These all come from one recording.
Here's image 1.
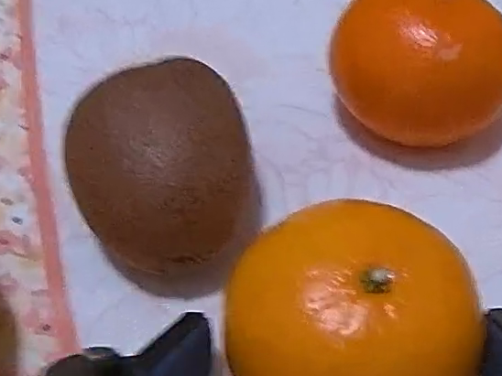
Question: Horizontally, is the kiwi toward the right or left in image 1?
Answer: left

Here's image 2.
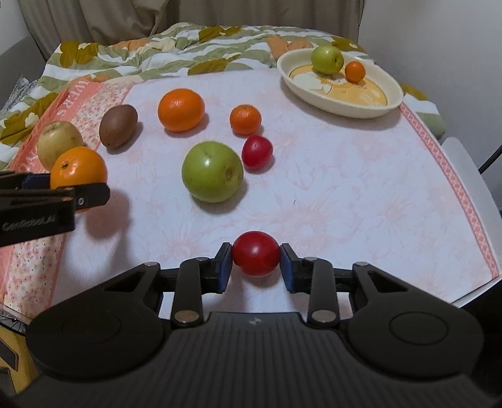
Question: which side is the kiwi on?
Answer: left

